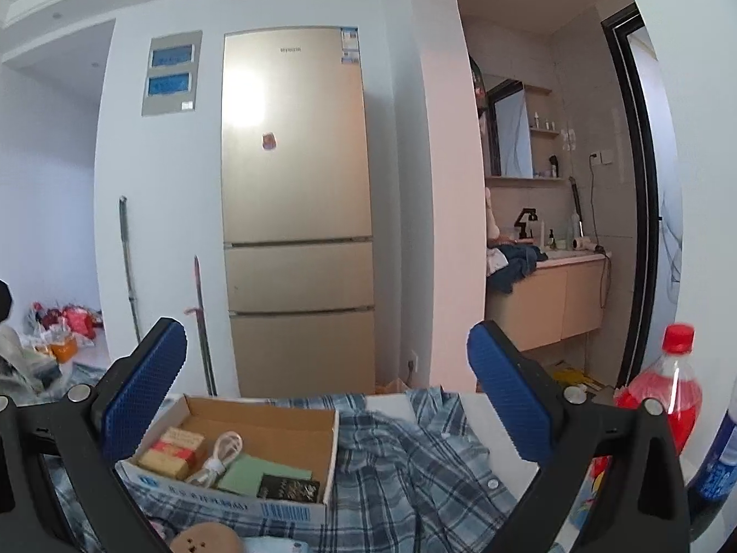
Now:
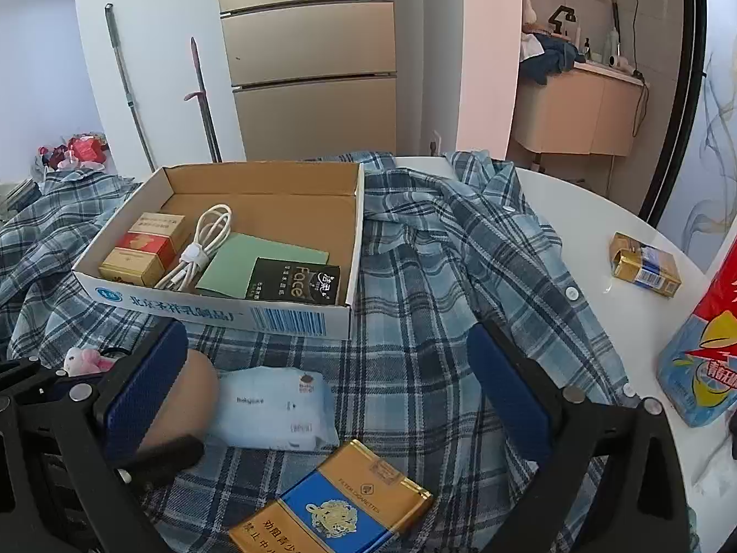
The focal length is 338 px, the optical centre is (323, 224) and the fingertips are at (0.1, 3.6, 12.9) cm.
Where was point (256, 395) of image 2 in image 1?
[264, 552]
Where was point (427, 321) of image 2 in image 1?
[379, 512]
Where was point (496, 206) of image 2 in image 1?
[435, 434]
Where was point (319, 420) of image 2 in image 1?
out of view
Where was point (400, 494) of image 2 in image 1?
out of view
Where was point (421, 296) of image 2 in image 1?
[376, 498]
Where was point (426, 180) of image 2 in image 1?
[384, 421]
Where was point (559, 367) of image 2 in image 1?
[471, 530]
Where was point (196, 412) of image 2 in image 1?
out of view
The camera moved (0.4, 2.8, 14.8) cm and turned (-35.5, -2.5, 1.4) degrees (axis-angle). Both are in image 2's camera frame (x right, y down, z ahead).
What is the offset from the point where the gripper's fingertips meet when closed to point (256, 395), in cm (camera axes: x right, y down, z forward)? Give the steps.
In image 1: (264, 552)
Lens distortion: too large to triangulate
Depth by eye ≈ 16.0 cm
Right of the camera ≈ -3.6 cm
Down from the camera ≈ 9.1 cm
From the fingertips = (right, down, depth) - fingertips = (-3.6, 9.1, 16.0) - (0.1, 3.6, 12.9) = (-3.7, 5.5, 3.1) cm
Between the fingers? no
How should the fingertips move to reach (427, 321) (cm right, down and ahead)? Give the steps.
In image 1: (379, 512)
Lens distortion: too large to triangulate
Depth by eye ≈ 22.2 cm
Right of the camera ≈ 7.2 cm
Down from the camera ≈ 6.9 cm
From the fingertips = (right, down, depth) - fingertips = (7.2, 6.9, 22.2) - (0.1, 3.6, 12.9) = (7.1, 3.3, 9.3) cm
Between the fingers? no
